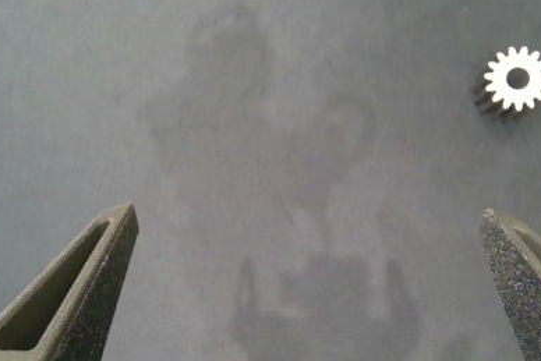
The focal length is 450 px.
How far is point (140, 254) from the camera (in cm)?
34.1
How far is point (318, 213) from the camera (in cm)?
32.9
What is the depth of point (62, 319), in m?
0.082
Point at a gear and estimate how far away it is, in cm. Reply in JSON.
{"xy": [513, 87], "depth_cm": 30.2}
